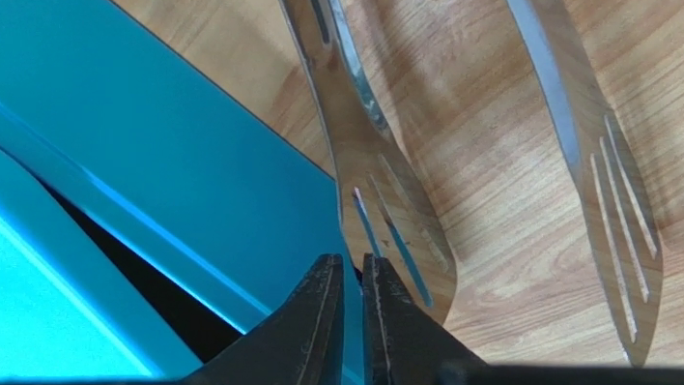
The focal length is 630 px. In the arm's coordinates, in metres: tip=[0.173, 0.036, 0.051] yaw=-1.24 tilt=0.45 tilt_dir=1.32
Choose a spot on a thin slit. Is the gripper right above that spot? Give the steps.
Thin slit: pixel (641, 209)
Spot straight below the gripper: (394, 193)
Gap right in the image ≈ 0.062 m
Gap up in the image ≈ 0.008 m (as if seen from straight overhead; perspective puts the point's pixel below the landing spot)
Image right, in the arm's axes = (cos(yaw), sin(yaw)) = (cos(-1.24), sin(-1.24)) = (0.325, -0.946)
Image up, in the arm's axes = (-sin(yaw), cos(yaw)) = (0.946, 0.325)
Move = gap right × image right + gap up × image up = 0.062 × (0.325, -0.946) + 0.008 × (0.946, 0.325) = (0.028, -0.056) m
New position = tip + move = (0.173, 0.036) + (0.028, -0.056) = (0.201, -0.020) m
Length of the move = √(0.028² + (-0.056)²) = 0.063 m
Lined up (within 0.02 m)? 0.063 ≥ 0.02, so no
